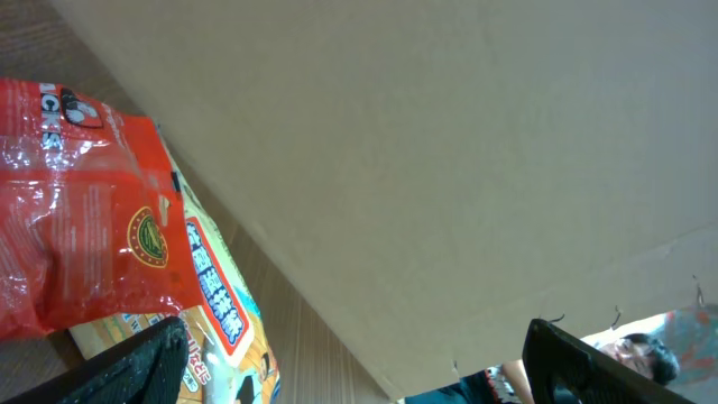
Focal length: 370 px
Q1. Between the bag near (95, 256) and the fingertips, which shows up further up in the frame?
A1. The bag near (95, 256)

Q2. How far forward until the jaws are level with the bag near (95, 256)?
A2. ~0.06 meters

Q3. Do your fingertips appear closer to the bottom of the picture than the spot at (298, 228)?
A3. Yes

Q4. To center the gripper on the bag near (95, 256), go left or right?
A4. Left

